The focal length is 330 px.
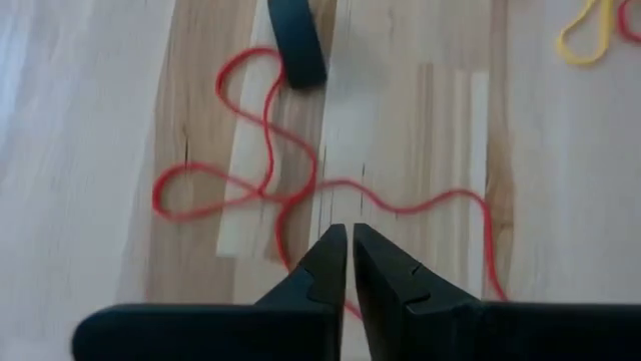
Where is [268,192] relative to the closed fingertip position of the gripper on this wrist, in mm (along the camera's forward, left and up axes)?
(53, 37, 15)

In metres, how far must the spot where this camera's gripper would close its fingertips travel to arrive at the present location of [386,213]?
0.058

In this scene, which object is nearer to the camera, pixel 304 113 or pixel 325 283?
pixel 325 283

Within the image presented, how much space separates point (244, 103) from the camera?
0.168m

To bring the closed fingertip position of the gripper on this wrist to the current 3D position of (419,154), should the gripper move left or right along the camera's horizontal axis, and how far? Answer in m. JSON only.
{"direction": "right", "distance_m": 0.040}

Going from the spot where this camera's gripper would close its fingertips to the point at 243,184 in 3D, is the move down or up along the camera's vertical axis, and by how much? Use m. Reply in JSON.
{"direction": "up", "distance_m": 0.019}

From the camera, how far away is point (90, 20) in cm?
17.2

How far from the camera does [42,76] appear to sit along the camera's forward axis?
16.6 cm

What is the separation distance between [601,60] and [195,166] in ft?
0.755

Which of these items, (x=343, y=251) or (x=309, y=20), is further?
(x=309, y=20)

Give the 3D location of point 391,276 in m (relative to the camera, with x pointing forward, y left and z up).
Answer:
(0.069, -0.015, -0.020)

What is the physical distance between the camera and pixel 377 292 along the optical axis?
0.251 feet

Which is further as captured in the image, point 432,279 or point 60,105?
point 60,105

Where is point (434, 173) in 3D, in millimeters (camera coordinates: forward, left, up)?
(167, -58, 5)

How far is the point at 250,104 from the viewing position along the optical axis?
16.8 centimetres

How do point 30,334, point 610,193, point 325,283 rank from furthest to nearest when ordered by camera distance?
point 610,193 > point 30,334 > point 325,283

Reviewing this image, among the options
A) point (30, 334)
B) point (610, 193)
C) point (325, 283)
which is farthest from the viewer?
point (610, 193)

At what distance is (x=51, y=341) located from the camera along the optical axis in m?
0.147

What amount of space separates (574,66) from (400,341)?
0.649 feet

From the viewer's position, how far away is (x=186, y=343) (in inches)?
1.40

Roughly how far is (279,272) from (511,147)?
5.38 inches

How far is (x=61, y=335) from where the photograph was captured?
0.148 m

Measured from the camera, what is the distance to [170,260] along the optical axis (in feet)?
0.508

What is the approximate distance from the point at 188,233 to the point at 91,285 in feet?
0.165

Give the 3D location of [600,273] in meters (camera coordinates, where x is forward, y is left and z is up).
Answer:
(0.164, -0.142, -0.046)

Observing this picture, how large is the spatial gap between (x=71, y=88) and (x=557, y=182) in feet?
0.846

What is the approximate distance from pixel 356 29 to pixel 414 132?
0.066m
